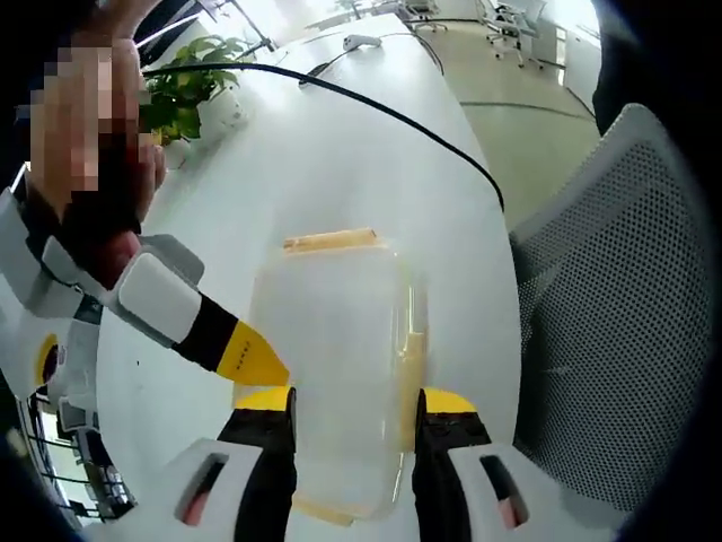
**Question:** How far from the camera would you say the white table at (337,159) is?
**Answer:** It's roughly 299 mm from the lens.

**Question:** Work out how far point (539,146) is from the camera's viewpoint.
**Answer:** It's roughly 1062 mm from the lens.

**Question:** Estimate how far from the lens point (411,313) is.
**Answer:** Point (411,313) sits about 199 mm away.

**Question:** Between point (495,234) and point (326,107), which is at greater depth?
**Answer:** I think point (326,107).

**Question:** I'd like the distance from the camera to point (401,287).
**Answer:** About 209 mm from the camera.

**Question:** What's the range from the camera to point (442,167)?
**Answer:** The camera is 241 mm from point (442,167).

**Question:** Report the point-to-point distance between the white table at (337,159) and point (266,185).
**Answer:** Roughly 121 mm in a straight line.

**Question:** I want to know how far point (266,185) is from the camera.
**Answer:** It's roughly 333 mm from the lens.

